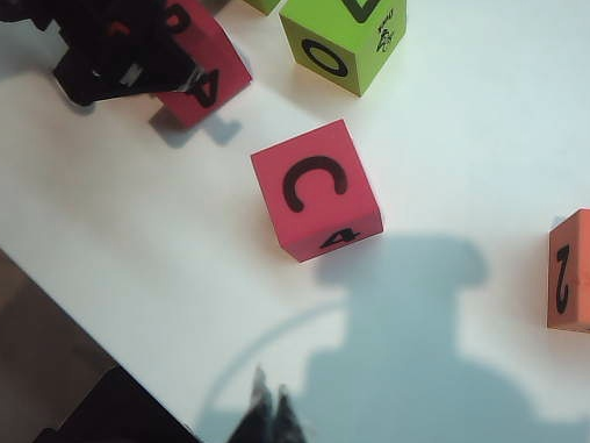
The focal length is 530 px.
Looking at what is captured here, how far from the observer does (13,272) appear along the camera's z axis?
1212 millimetres

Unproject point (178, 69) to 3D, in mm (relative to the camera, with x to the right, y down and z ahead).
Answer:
(-59, -77, 268)

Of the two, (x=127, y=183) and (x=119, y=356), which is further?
(x=127, y=183)

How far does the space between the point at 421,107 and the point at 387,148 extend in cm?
3.2

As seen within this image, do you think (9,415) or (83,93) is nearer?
(83,93)

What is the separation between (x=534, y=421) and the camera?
0.257 m

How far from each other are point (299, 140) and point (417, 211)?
8.1cm

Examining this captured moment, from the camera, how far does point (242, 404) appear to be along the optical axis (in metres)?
0.287

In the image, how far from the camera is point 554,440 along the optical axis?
0.831 ft

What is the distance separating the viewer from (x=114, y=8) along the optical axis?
20.0 cm

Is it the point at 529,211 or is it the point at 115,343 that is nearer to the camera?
the point at 529,211

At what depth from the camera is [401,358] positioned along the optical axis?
27.6 cm

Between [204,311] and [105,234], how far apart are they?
8.0 centimetres

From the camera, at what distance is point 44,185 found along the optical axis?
1.118 ft

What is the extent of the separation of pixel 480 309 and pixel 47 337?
1101mm

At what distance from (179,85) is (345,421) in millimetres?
192

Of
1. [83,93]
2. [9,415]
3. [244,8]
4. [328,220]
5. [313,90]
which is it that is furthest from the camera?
[9,415]

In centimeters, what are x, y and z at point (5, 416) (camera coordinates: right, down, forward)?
(-59.9, 40.3, 114.6)

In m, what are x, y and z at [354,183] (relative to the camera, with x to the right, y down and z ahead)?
(0.029, -0.018, 0.250)

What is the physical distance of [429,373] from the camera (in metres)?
0.271

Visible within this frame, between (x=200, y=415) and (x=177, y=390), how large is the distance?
1.9 cm

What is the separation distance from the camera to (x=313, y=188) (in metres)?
0.254

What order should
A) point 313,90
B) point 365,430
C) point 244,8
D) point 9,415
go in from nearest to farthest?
1. point 365,430
2. point 313,90
3. point 244,8
4. point 9,415
